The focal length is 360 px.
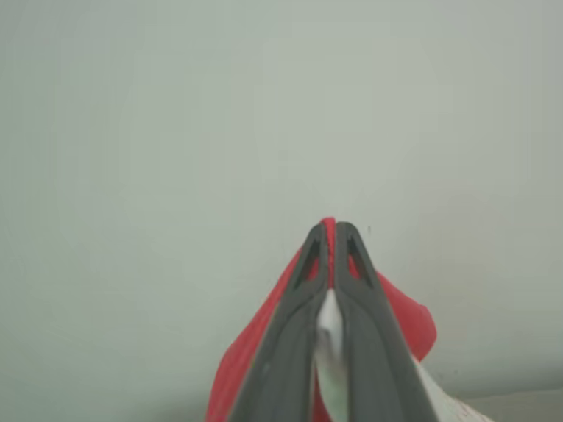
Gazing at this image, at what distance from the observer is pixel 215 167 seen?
1.692 ft

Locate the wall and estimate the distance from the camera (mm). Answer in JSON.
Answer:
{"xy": [325, 92], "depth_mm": 462}

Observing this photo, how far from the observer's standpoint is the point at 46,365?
655 mm

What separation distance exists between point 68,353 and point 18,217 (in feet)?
0.845

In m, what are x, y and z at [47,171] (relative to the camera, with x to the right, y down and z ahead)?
(-0.318, -0.053, 0.519)

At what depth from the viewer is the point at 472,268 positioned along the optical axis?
577 millimetres

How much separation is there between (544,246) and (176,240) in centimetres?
61.2

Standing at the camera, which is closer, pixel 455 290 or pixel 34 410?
pixel 455 290

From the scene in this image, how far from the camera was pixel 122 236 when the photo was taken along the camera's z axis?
0.559 metres

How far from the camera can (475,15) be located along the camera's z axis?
380 millimetres

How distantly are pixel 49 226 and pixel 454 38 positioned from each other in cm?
60.2

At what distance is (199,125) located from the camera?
19.03 inches

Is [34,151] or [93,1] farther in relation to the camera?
[34,151]

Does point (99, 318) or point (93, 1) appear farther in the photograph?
point (99, 318)

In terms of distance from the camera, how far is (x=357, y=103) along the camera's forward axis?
18.67 inches

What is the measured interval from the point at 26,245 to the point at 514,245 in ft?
2.539

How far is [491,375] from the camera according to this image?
0.672m

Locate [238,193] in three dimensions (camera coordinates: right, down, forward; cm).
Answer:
(-6.2, -2.5, 53.2)
